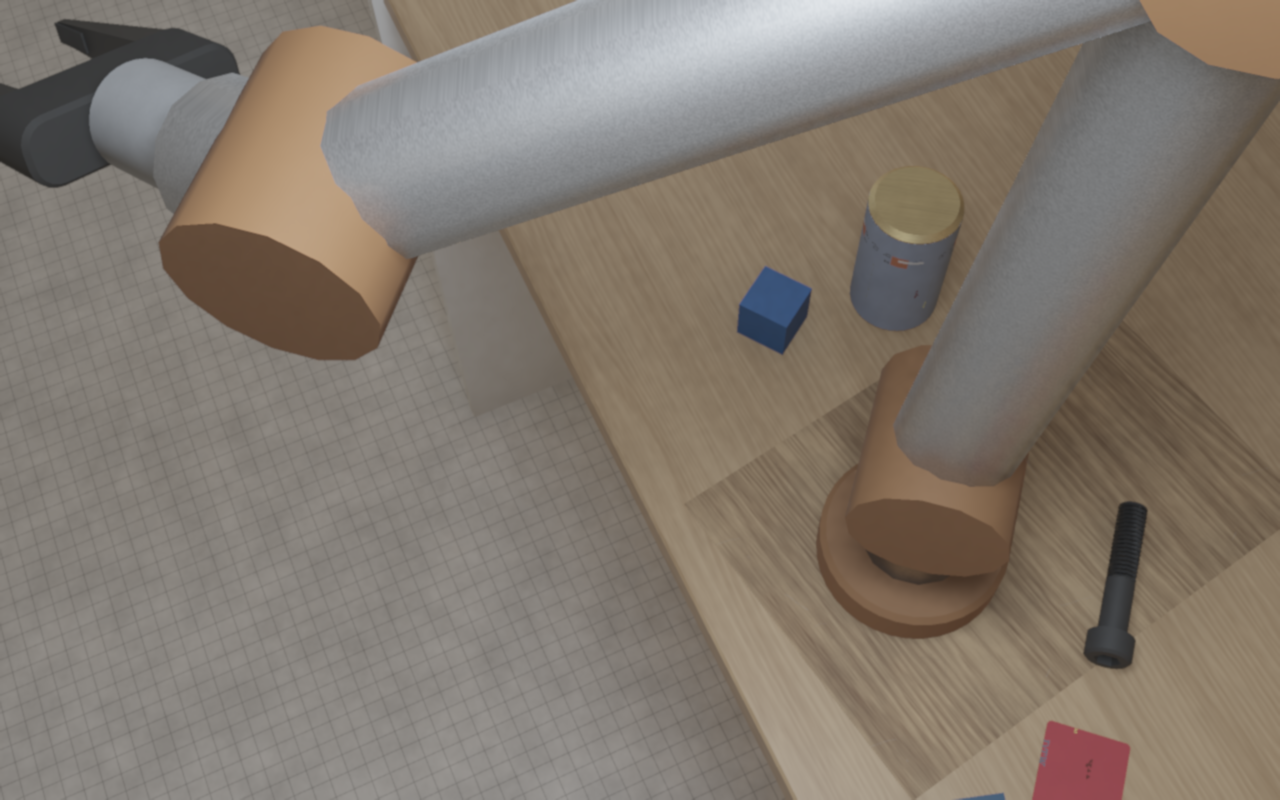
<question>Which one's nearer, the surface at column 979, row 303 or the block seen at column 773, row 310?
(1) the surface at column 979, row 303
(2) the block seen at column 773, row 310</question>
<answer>1</answer>
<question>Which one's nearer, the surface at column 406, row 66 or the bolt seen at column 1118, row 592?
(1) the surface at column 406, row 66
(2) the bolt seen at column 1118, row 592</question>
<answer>1</answer>
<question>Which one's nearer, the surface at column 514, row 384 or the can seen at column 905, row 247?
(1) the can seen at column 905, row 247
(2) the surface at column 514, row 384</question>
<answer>1</answer>
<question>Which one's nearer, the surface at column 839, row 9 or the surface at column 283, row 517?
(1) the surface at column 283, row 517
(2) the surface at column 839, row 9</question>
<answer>2</answer>
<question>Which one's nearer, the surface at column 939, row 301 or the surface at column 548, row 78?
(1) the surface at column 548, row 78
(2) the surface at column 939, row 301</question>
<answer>1</answer>
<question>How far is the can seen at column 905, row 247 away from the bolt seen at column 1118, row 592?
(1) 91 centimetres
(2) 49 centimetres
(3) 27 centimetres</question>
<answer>3</answer>
